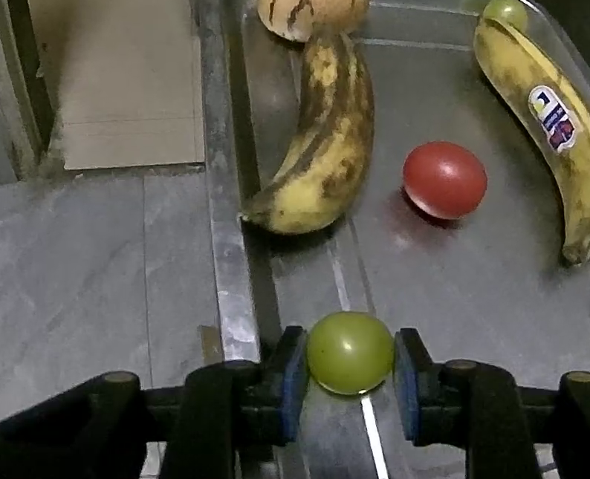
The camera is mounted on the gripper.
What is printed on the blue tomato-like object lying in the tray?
It's red, not blue, with no visible print.
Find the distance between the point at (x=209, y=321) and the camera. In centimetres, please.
Around 97.8 cm.
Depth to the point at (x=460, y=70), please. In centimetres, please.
Around 26.6 cm.
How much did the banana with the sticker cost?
Can't tell from the photo.
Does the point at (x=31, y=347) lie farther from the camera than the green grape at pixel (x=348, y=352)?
Yes.
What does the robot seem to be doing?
Gripping a round green fruit in a metal tray.
